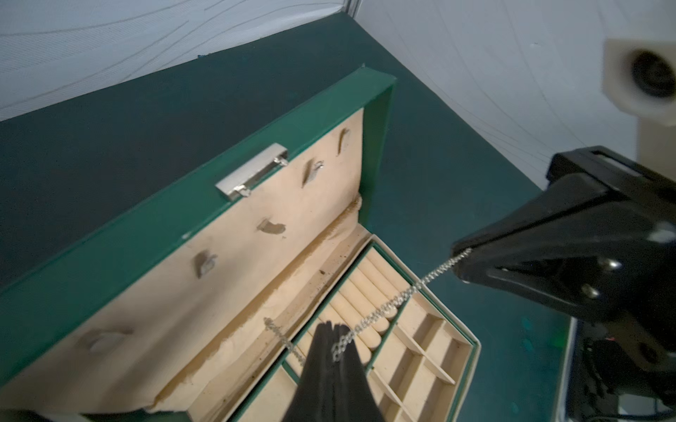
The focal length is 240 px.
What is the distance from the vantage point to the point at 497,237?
0.128 m

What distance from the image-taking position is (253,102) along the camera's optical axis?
1.266 feet

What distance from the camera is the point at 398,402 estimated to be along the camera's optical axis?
0.217 meters

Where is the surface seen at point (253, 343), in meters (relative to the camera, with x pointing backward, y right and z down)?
(-0.206, -0.070, 0.114)

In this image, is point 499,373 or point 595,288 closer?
point 595,288

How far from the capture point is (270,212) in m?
0.148

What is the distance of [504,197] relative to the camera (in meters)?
0.472

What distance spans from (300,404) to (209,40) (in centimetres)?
49.6

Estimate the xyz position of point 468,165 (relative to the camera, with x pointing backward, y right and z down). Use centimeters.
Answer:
(-47.9, 27.1, -7.3)

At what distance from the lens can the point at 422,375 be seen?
246 mm

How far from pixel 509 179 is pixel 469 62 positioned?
25.4cm

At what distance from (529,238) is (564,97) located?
520 millimetres

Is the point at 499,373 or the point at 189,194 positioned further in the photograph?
the point at 499,373

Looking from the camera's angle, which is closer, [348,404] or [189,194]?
[348,404]

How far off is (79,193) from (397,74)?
57.5 cm

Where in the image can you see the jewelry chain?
(387, 308)

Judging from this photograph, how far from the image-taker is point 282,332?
0.214m

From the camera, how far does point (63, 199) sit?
255 mm
